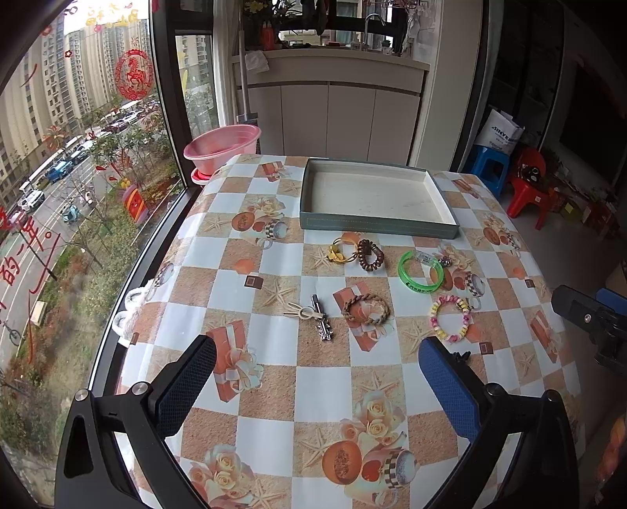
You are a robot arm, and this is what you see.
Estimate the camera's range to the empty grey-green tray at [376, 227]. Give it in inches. The camera is 16 inches from the empty grey-green tray at [376, 227].
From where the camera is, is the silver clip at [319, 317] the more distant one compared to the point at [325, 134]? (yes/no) No.
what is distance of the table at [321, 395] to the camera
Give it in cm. Its depth is about 24 centimetres.
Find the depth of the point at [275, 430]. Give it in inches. 8 inches.
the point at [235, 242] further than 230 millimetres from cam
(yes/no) Yes.
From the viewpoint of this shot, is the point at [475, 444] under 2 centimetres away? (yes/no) No.
